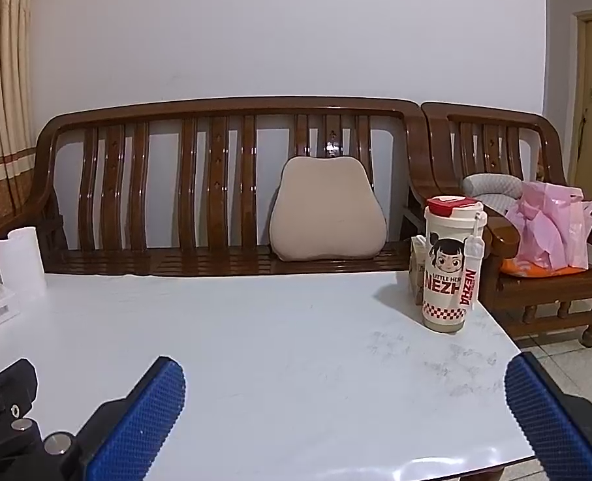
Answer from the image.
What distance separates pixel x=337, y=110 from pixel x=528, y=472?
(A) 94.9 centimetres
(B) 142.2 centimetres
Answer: B
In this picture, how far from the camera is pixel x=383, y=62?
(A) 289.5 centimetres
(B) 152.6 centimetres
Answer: B
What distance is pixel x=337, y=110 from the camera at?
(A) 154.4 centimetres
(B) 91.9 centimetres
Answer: A
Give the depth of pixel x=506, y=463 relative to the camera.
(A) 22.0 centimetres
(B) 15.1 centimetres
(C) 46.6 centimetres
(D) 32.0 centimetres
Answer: D
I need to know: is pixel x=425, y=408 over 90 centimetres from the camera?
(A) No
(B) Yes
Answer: A
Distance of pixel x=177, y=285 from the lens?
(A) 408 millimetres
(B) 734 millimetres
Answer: B
